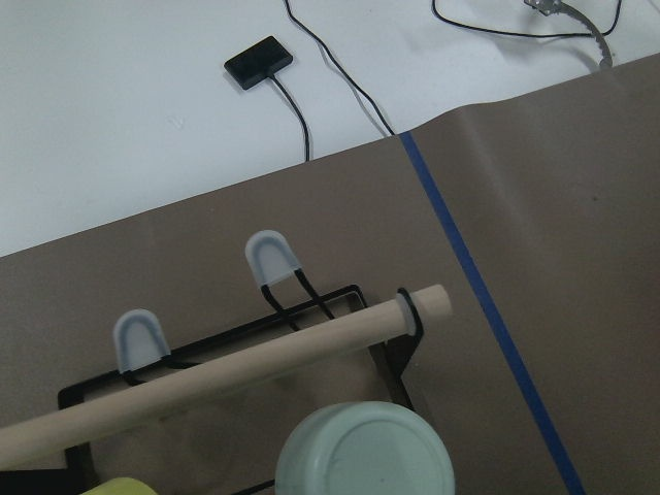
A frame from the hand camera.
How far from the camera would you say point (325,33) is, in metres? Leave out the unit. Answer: 0.608
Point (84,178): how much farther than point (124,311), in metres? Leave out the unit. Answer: 0.167
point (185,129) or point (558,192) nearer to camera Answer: point (558,192)
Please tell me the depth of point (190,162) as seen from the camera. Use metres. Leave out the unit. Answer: 0.543
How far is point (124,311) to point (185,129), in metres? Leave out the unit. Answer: 0.266
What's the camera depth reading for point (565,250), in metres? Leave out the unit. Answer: 0.368
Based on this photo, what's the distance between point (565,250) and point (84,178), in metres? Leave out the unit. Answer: 0.499
